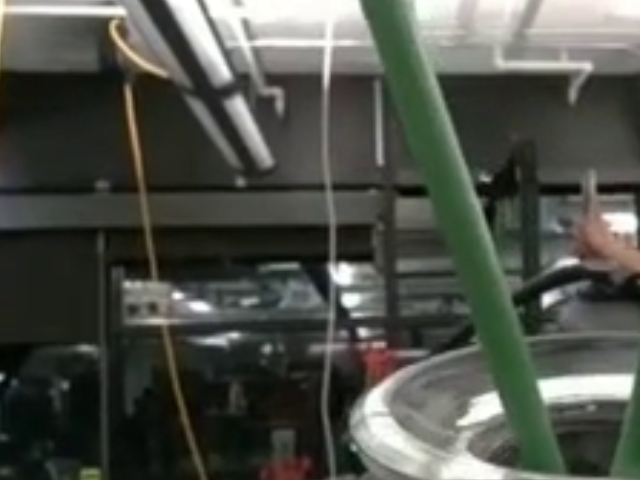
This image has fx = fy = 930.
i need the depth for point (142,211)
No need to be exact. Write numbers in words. five hundred ten centimetres
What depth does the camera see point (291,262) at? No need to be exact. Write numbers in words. five hundred six centimetres
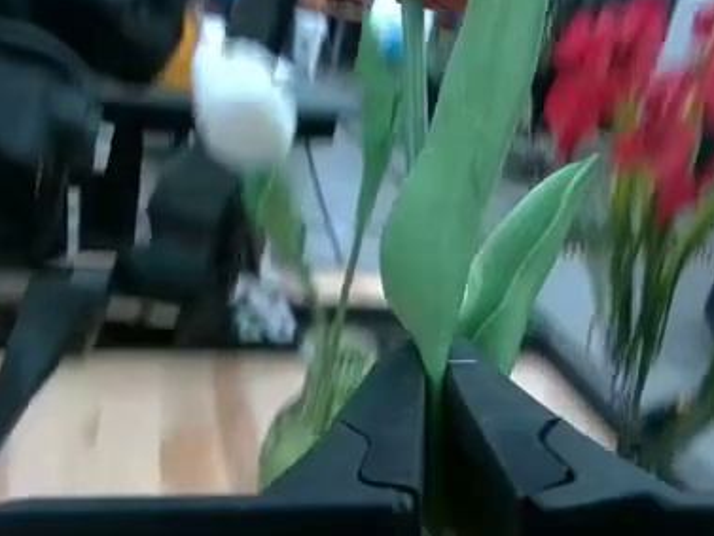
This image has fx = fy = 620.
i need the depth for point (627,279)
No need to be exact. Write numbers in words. twenty-nine centimetres
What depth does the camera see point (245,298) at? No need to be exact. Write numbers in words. fifty-nine centimetres
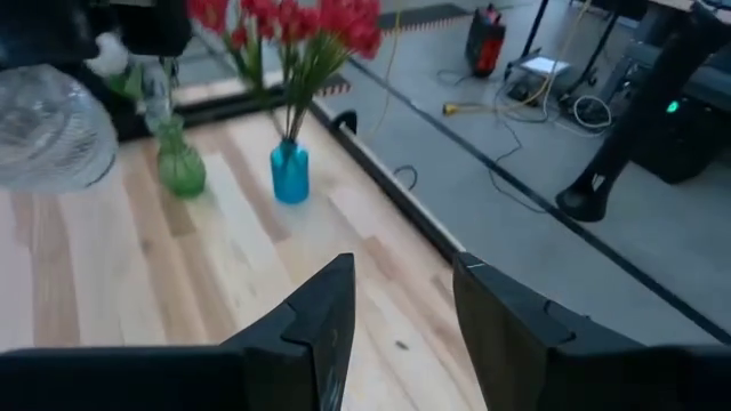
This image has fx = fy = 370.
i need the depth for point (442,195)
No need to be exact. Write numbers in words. two hundred one centimetres
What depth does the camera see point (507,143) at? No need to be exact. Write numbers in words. two hundred forty-five centimetres
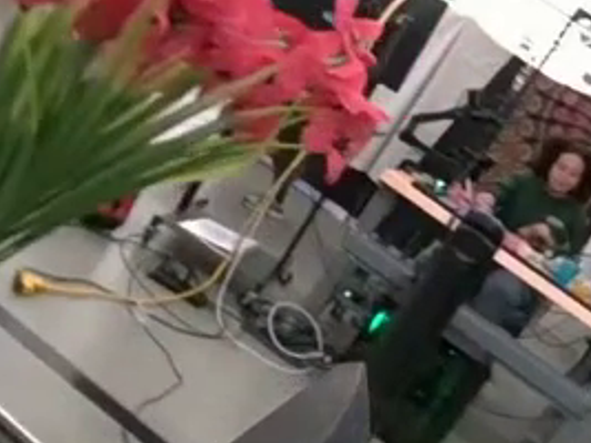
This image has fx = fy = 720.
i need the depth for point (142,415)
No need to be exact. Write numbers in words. two hundred thirteen centimetres
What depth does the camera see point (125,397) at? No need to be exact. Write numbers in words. two hundred seventeen centimetres
